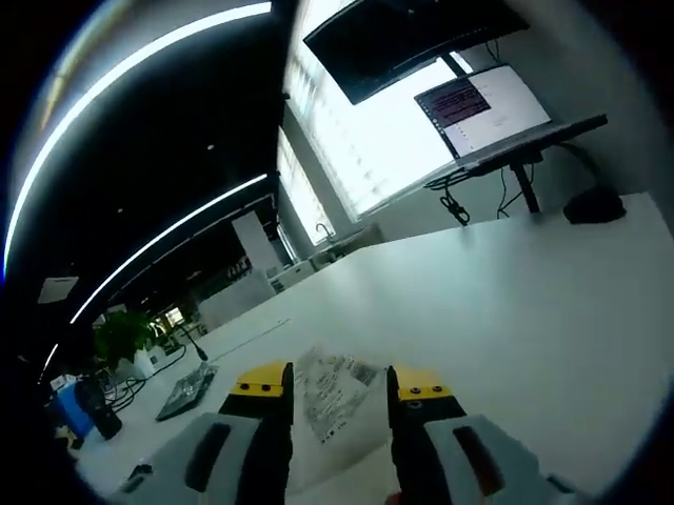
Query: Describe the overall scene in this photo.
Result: A gripper with black and yellow fingers reaches over a long white table in an office-like room, with a crinkly printed packet between its fingers. Screens stand at the upper right in front of bright windows, and a green plant, cables and other items sit at the left. The view is tilted and seen through a wide, rounded lens.
Query: please estimate depth for the table at <507, 304>
(in centimetres) A rough figure will do.
Result: 15 cm
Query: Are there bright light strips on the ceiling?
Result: Yes, long bright light strips run along the dark ceiling.
